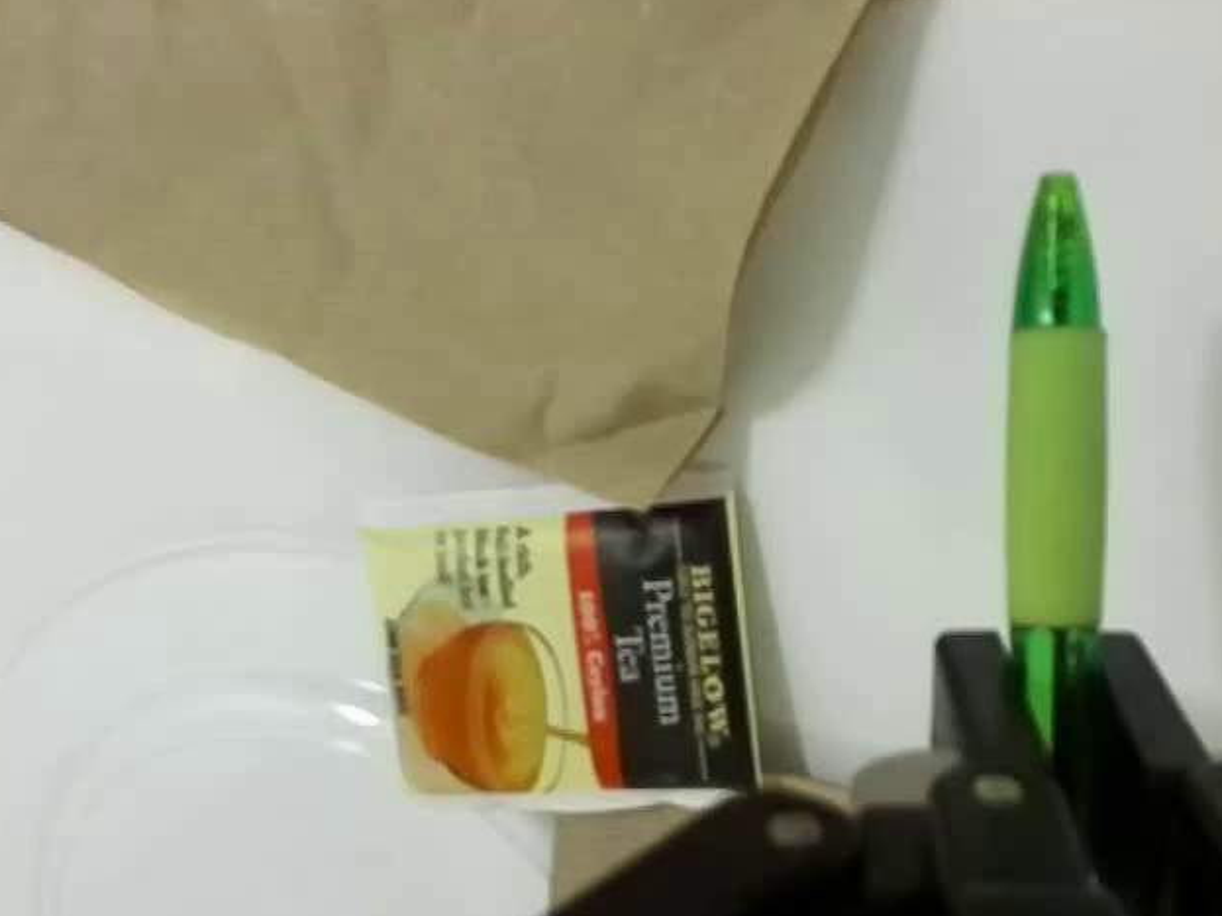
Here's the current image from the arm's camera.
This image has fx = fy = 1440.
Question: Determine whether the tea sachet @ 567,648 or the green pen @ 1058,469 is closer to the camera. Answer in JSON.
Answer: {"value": "green pen"}

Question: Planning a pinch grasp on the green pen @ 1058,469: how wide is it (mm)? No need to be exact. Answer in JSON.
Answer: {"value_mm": 11}

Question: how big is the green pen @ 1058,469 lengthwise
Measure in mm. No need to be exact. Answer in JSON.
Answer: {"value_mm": 62}

